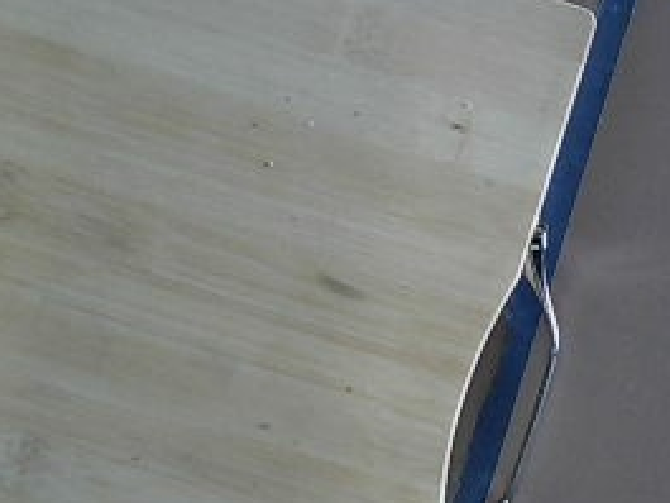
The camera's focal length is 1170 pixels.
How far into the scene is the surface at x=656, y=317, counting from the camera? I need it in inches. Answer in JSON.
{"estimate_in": 13.9}
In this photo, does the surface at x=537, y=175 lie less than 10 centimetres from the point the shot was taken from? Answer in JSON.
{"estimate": false}
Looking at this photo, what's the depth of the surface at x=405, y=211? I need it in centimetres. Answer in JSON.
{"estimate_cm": 35.4}
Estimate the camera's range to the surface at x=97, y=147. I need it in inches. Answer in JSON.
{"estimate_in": 14.5}
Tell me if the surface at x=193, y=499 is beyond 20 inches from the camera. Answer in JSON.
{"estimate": false}
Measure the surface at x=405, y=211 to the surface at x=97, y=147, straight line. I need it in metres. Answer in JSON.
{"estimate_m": 0.095}
